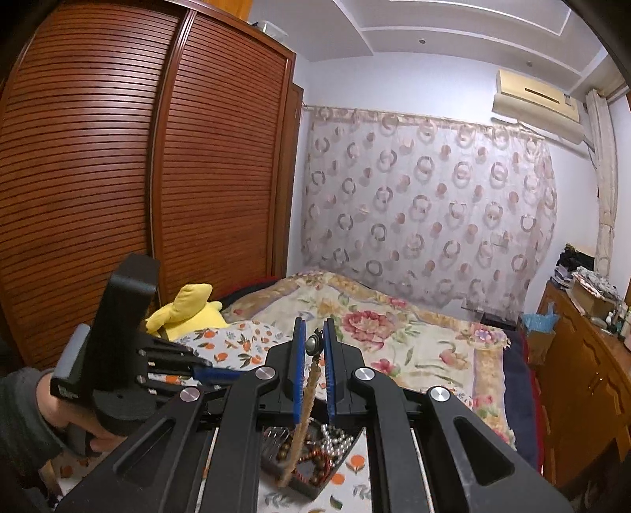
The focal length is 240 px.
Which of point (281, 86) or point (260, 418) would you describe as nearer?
point (260, 418)

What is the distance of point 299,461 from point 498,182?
2074 mm

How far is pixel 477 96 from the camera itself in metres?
1.291

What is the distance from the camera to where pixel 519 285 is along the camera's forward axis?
1.449 m

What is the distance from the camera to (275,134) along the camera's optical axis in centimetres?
118.0

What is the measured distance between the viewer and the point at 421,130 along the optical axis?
1625mm

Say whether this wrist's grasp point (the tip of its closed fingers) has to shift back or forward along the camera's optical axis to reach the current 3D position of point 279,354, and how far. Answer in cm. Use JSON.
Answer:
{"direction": "back", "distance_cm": 3.3}

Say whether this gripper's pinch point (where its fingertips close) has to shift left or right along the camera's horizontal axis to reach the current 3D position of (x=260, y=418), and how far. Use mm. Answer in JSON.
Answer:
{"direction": "left", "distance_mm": 19}

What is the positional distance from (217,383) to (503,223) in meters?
2.071

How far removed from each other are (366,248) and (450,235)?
752mm

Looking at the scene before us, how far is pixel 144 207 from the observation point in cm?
72.5

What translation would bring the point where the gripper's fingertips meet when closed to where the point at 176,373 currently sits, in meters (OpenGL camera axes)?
(-0.123, -0.058, -0.045)

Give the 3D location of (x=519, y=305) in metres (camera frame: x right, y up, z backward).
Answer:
(1.715, -0.328, -1.466)

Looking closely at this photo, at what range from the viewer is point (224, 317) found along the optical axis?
95.9 cm

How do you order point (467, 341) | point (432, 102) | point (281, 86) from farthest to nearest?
point (432, 102) → point (281, 86) → point (467, 341)

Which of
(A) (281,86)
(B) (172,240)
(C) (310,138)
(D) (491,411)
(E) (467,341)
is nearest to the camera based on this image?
(D) (491,411)

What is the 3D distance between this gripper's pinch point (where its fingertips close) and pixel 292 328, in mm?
921

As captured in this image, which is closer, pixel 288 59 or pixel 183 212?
pixel 183 212

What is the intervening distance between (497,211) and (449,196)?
0.432 m

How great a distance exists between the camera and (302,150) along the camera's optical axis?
2.170 meters

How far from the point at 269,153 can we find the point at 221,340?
1.038m

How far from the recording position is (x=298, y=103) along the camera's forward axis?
1953 mm

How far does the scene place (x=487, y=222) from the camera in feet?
5.052

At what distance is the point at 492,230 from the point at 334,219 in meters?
1.409

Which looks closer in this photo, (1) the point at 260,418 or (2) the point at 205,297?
(1) the point at 260,418

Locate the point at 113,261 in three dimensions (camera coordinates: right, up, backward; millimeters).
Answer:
(-721, 16, -653)

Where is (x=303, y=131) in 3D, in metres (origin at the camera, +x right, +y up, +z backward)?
(-0.102, 1.305, -2.108)
